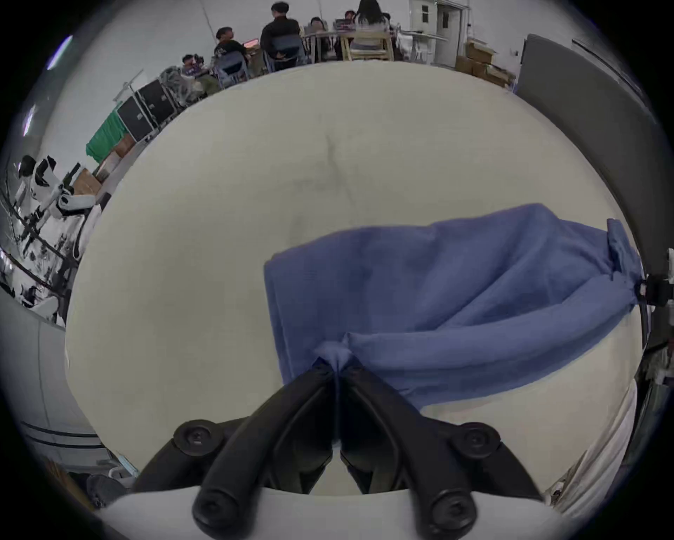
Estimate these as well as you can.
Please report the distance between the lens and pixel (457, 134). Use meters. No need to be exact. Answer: That's 0.28 meters.
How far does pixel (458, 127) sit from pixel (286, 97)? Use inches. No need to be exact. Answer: Approximately 17 inches.
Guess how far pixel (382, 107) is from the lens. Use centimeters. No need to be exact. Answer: Estimated at 31 centimeters.
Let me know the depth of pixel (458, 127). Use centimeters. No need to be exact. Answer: About 28 centimeters from the camera.
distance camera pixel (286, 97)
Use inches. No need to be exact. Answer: Its depth is about 15 inches.
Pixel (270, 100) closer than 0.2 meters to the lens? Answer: no
